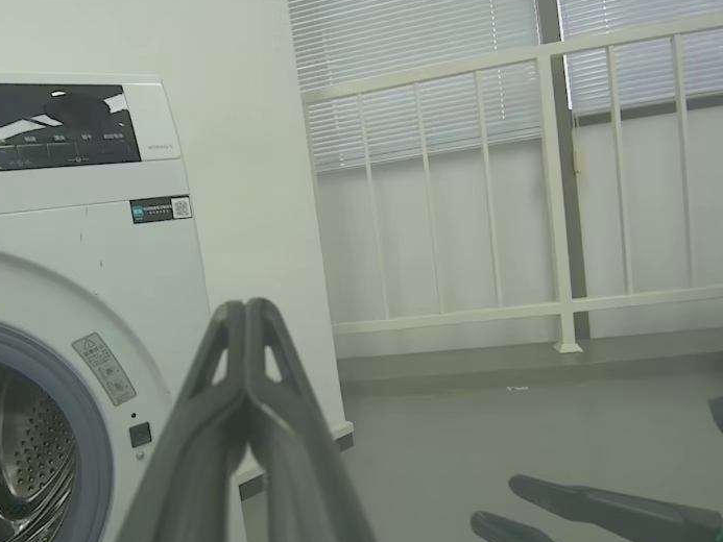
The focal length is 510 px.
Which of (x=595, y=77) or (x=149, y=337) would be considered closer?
(x=149, y=337)

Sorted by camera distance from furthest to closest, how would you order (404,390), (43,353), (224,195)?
(404,390) → (224,195) → (43,353)

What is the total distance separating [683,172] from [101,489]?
211.5 cm

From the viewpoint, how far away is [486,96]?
1968mm

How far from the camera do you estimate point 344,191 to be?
6.760ft

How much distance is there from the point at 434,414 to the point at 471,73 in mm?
1217

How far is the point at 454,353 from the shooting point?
2134mm

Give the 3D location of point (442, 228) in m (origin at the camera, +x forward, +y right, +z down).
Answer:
(2.061, 0.300, -0.162)

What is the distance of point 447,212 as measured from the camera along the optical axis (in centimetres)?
204.7

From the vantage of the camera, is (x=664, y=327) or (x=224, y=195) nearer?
(x=224, y=195)

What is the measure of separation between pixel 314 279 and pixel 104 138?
941 mm

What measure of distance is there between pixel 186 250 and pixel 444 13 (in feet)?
5.70

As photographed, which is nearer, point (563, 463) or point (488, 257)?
point (563, 463)

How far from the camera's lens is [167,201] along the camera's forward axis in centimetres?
51.1

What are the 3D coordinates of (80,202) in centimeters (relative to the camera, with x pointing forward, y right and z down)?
(45.2, -26.7, -6.6)

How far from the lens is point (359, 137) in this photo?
2019 millimetres

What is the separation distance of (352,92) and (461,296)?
89.7cm

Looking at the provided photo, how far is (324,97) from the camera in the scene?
1.99 m

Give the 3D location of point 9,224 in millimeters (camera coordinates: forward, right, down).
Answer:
(409, -312, -42)

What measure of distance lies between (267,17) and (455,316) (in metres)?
1.32

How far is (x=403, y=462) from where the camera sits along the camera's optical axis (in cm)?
137.6

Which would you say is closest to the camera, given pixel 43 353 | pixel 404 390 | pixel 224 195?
pixel 43 353

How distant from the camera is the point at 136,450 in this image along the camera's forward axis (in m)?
0.50
